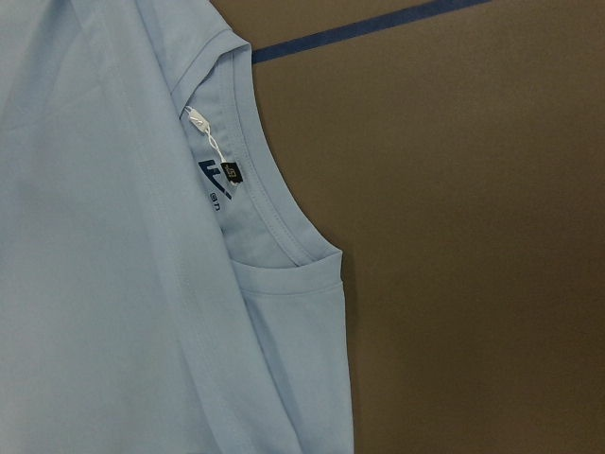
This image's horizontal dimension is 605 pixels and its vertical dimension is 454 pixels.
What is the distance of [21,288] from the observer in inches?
13.15

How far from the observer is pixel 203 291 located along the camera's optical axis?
0.292m

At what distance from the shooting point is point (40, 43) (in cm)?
35.9

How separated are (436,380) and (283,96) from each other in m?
0.202

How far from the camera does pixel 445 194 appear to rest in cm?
25.9

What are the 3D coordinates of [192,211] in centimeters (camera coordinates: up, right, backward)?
(1.0, -7.7, -30.1)

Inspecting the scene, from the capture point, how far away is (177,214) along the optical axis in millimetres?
304

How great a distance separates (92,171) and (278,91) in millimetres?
154

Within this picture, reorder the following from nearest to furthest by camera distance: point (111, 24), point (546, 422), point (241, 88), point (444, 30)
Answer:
point (546, 422), point (444, 30), point (241, 88), point (111, 24)

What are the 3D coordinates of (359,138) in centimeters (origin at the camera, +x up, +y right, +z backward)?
(5.5, 3.6, -27.7)

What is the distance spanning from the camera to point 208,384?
28.3 centimetres

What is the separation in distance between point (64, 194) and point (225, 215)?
5.36 inches

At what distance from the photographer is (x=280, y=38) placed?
0.984 ft

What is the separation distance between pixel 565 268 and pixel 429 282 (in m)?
0.072

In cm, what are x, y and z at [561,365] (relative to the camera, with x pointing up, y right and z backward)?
(-7.5, 13.8, -23.3)

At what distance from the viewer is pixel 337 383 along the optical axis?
26.3 centimetres

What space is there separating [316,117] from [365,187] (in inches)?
2.27

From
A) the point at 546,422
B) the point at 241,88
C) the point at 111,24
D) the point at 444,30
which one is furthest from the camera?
the point at 111,24

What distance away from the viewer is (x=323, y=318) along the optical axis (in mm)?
269

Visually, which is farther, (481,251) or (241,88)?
(241,88)

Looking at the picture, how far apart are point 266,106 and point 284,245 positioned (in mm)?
96

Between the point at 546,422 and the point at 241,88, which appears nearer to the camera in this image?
the point at 546,422

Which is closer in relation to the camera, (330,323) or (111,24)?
(330,323)
